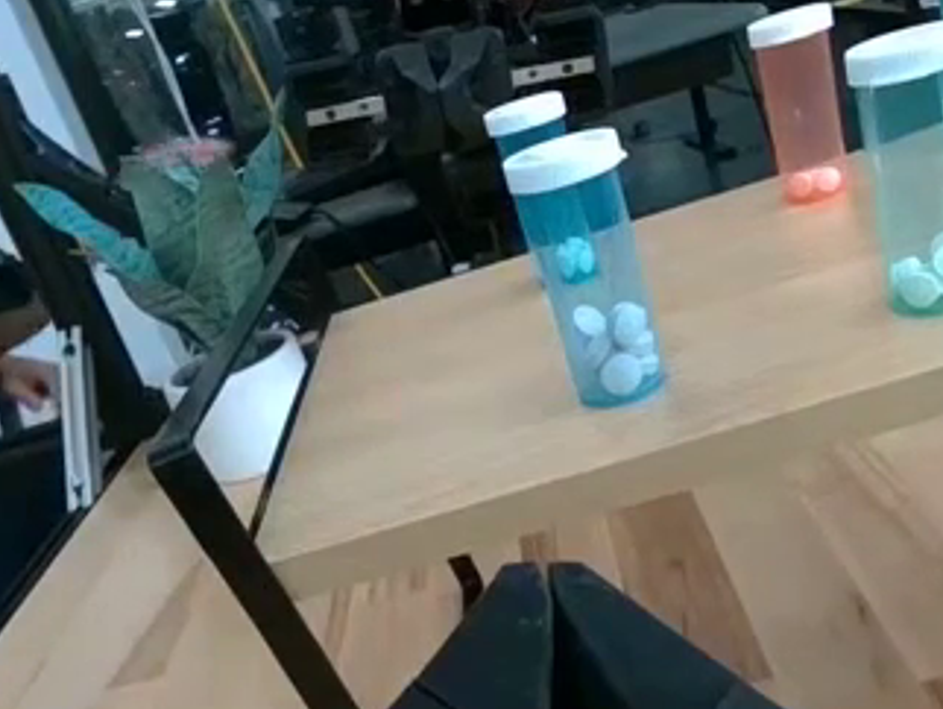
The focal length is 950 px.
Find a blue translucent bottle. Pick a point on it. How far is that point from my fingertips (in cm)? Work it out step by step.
Where the fingertips would meet: at (559, 595), depth ≈ 10.9 cm
Blue translucent bottle: at (560, 174), depth ≈ 20.9 cm
Ahead = object depth − fingertip depth = 20.9 − 10.9 = 10.0 cm
Right of the fingertips ≈ 1.0 cm
Down from the fingertips ≈ -7.6 cm
Straight-line distance = √(ahead² + right² + down²) = √(10.0² + 1.0² + (-7.6)²) = 12.6 cm
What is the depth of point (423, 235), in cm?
110.8
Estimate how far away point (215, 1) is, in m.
3.353
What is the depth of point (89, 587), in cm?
57.9
